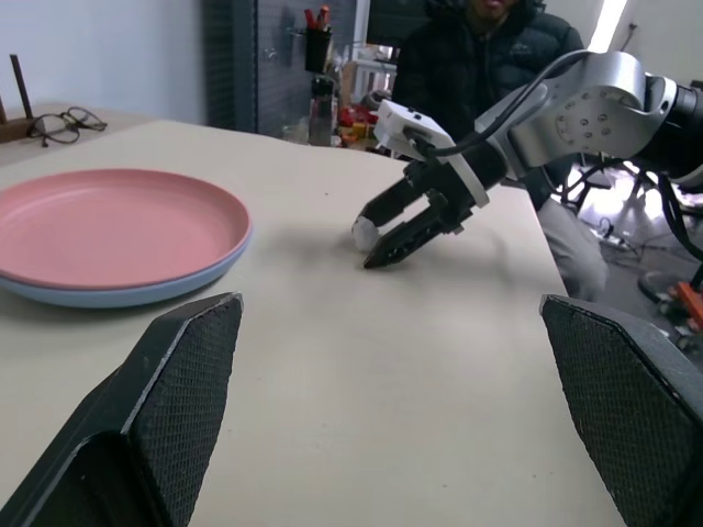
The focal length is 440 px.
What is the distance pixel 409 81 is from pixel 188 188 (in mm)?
959

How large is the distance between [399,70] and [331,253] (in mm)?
1012

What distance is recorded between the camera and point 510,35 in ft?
3.568

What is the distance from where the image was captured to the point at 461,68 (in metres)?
1.126

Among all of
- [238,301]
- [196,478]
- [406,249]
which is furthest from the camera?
[406,249]

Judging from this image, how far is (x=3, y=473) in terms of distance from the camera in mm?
178

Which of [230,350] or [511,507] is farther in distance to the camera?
[511,507]

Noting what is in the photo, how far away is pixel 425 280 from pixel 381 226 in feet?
0.297

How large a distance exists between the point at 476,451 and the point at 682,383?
0.171 meters

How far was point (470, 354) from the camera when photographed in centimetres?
28.0

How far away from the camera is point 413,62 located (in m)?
1.180

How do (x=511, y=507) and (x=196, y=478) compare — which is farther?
(x=511, y=507)

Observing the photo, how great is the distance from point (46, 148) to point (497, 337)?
0.584 metres

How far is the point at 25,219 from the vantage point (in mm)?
342

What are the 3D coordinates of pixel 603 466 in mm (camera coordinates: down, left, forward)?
(36, -46, 77)

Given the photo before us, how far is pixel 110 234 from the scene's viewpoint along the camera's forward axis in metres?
0.349

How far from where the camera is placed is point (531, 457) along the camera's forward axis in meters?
0.214

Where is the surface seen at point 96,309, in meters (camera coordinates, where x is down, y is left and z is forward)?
(0.028, 0.165, 0.277)

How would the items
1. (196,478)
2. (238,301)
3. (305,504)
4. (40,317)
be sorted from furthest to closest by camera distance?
(40,317), (305,504), (238,301), (196,478)

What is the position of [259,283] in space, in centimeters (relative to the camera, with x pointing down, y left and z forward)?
(1.3, 6.9, 32.5)

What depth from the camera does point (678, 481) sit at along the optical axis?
60 mm

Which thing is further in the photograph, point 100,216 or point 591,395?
point 100,216
